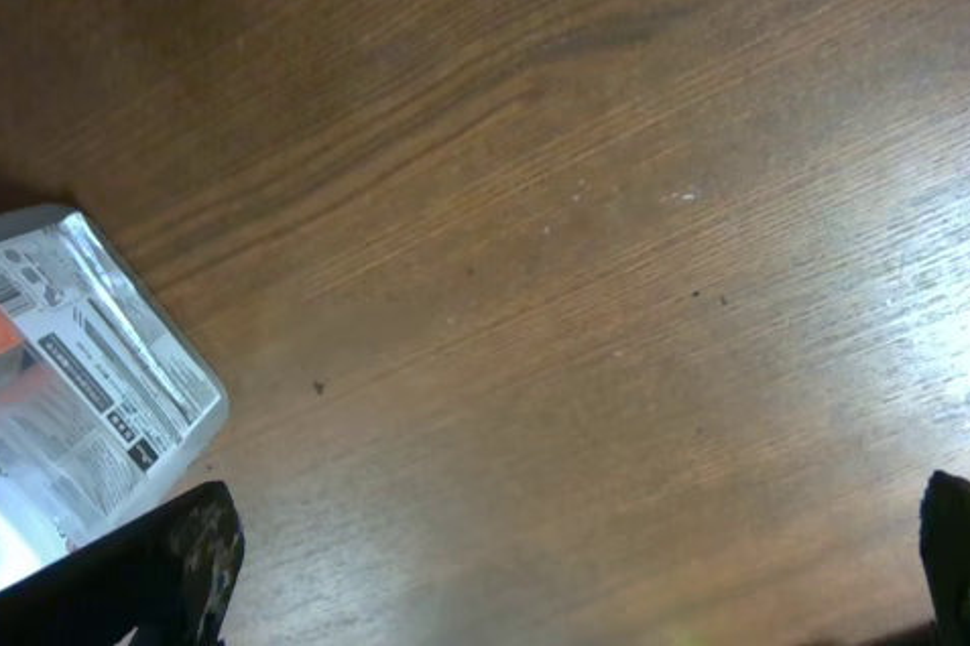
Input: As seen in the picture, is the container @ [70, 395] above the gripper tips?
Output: yes
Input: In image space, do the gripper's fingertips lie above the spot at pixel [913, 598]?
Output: yes
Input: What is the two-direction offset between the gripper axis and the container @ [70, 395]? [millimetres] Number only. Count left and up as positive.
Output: 159, -52
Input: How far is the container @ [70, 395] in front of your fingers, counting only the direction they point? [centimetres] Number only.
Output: 10.5
